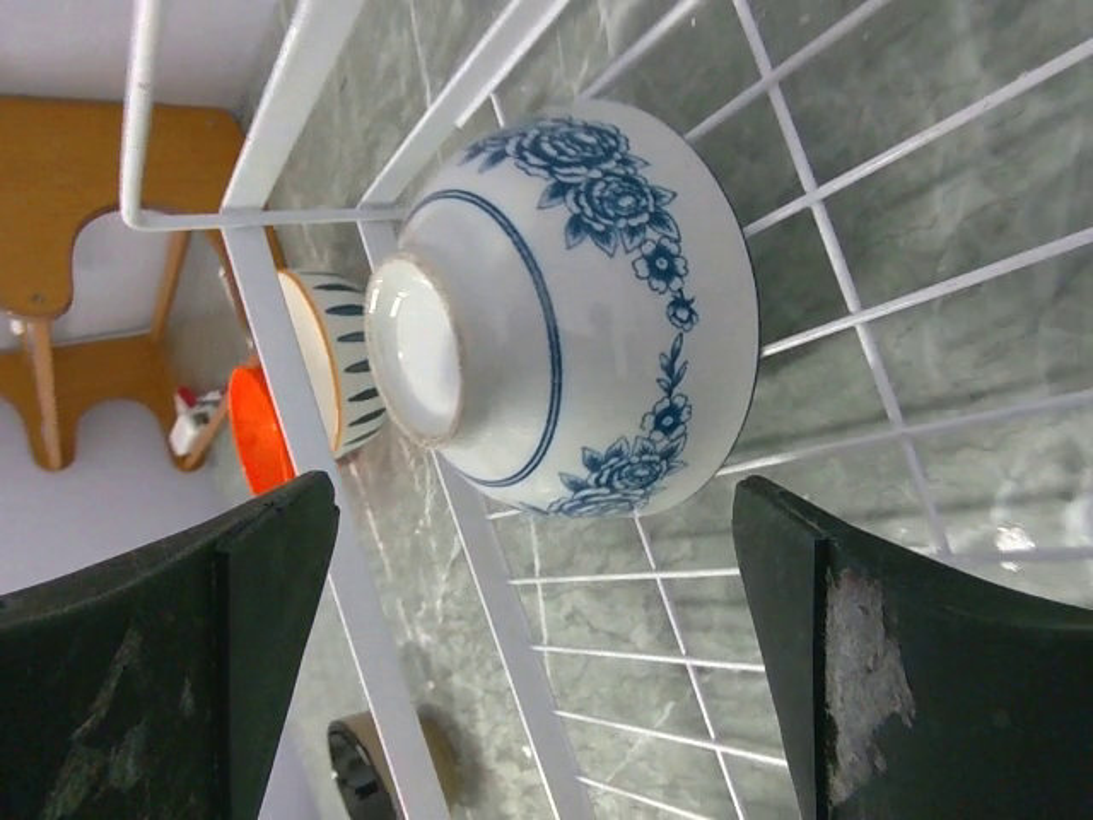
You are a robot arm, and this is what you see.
A gripper closing on the white bowl at [564, 311] needs an opening of about 9.8 cm.
Between the white bowl at [564, 311] and the dish rack, the greater distance from the camera belongs to the dish rack.
